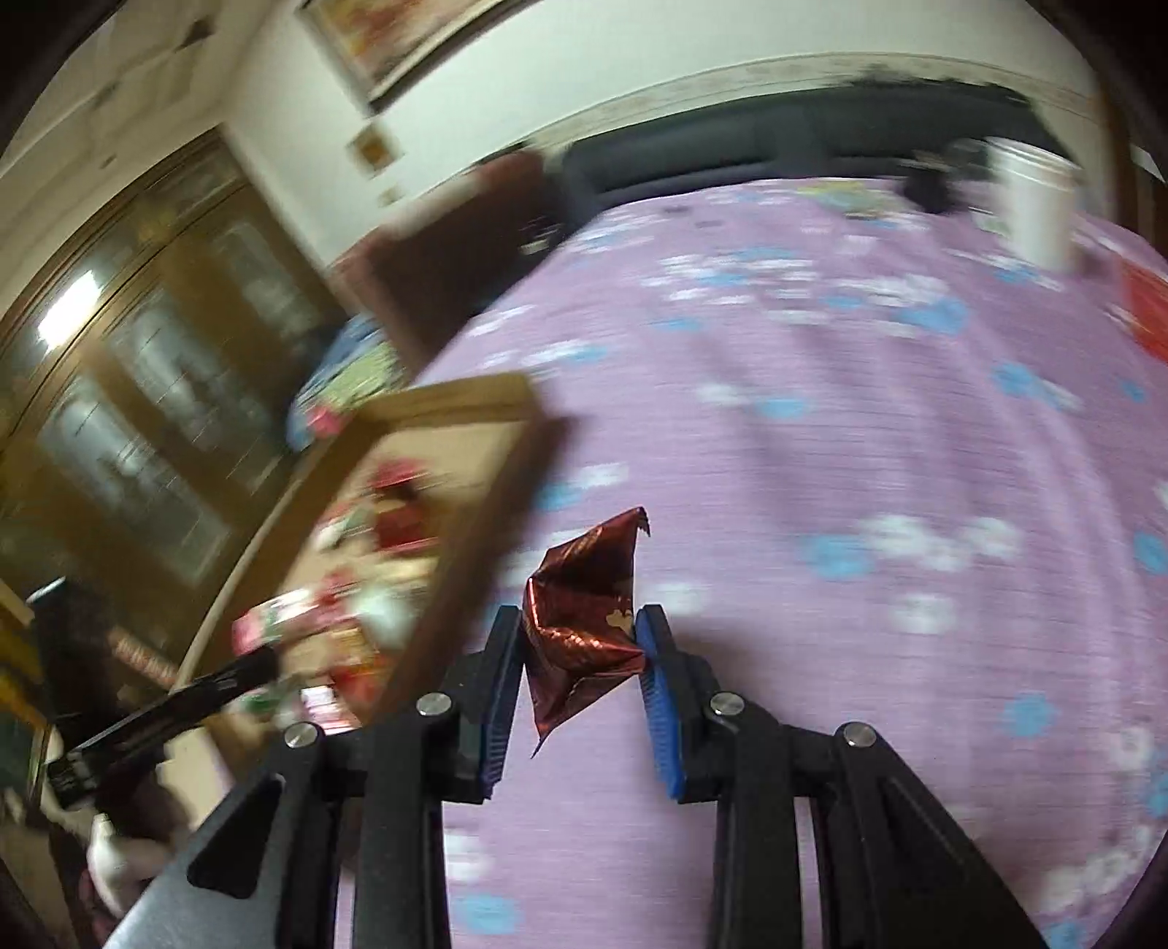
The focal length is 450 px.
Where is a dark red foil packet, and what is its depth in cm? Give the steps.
Position in the image: (585, 620)
Edge pixels: (524, 625), (633, 627)
Span in the image = sqrt((633 - 524)^2 + (627 - 625)^2) = 109 px
True span: about 2.8 cm
Depth = focal length * true span / span in the image = 450 * 2.8 / 109 = 11.6 cm
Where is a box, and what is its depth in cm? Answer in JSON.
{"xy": [483, 511], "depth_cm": 23.0}
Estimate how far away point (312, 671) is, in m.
0.223
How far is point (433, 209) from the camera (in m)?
1.179
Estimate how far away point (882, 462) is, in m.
0.172
